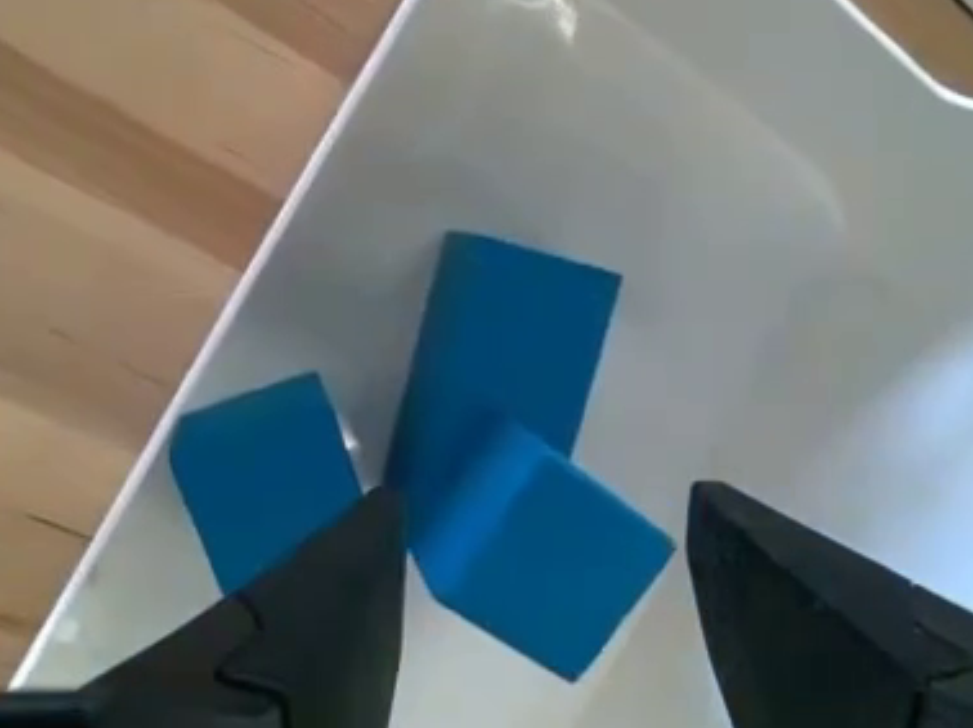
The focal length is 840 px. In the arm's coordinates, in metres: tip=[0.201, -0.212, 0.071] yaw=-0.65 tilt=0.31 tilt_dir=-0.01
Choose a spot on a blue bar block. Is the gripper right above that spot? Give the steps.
Blue bar block: pixel (258, 448)
Where the gripper would land: (461, 423)
Gap right in the image ≈ -0.038 m
Gap up in the image ≈ -0.003 m
Image right, in the arm's axes = (cos(yaw), sin(yaw)) = (cos(-0.65), sin(-0.65)) = (0.796, -0.605)
Image up, in the arm's axes = (-sin(yaw), cos(yaw)) = (0.605, 0.796)
Move = gap right · image right + gap up · image up = -0.038 · (0.796, -0.605) + (-0.003) · (0.605, 0.796) = (-0.032, 0.021) m
New position = tip + move = (0.201, -0.212) + (-0.032, 0.021) = (0.169, -0.191) m
Length of the move = √((-0.032)² + 0.021²) = 0.038 m
Lined up (within 0.02 m)? 0.038 ≥ 0.02, so no
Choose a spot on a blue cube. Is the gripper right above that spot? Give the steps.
Blue cube: pixel (521, 304)
Where the gripper would land: (461, 423)
Gap right in the image ≈ 0.012 m
Gap up in the image ≈ 0.022 m
Image right, in the arm's axes = (cos(yaw), sin(yaw)) = (cos(-0.65), sin(-0.65)) = (0.796, -0.605)
Image up, in the arm's axes = (-sin(yaw), cos(yaw)) = (0.605, 0.796)
Move = gap right · image right + gap up · image up = 0.012 · (0.796, -0.605) + 0.022 · (0.605, 0.796) = (0.023, 0.010) m
New position = tip + move = (0.201, -0.212) + (0.023, 0.010) = (0.224, -0.202) m
Length of the move = √(0.023² + 0.010²) = 0.025 m
Lined up (within 0.02 m)? 0.025 ≥ 0.02, so no
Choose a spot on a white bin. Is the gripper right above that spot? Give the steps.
White bin: pixel (920, 261)
Where the gripper would land: (461, 423)
Gap right in the image ≈ 0.116 m
Gap up in the image ≈ 0.029 m
Image right, in the arm's axes = (cos(yaw), sin(yaw)) = (cos(-0.65), sin(-0.65)) = (0.796, -0.605)
Image up, in the arm's axes = (-sin(yaw), cos(yaw)) = (0.605, 0.796)
Move = gap right · image right + gap up · image up = 0.116 · (0.796, -0.605) + 0.029 · (0.605, 0.796) = (0.110, -0.047) m
New position = tip + move = (0.201, -0.212) + (0.110, -0.047) = (0.311, -0.259) m
Length of the move = √(0.110² + (-0.047)²) = 0.120 m
Lined up (within 0.02 m)? 0.120 ≥ 0.02, so no
